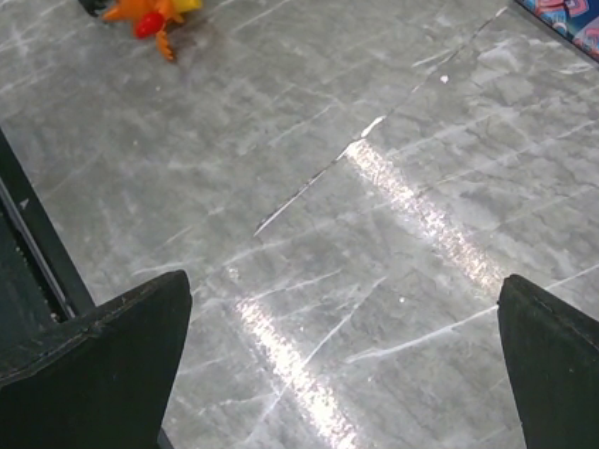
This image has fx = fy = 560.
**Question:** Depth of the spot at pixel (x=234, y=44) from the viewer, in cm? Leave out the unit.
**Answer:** 40.2

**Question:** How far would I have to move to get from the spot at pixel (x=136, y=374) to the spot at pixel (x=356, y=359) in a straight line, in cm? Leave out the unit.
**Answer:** 18.4

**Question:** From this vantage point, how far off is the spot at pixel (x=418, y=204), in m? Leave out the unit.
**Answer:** 0.305

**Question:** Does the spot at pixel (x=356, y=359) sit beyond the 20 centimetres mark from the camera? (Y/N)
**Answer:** Y

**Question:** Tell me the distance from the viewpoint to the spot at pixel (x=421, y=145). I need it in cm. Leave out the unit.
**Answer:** 31.7

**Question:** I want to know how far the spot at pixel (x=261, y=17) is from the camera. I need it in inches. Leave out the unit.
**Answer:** 15.8

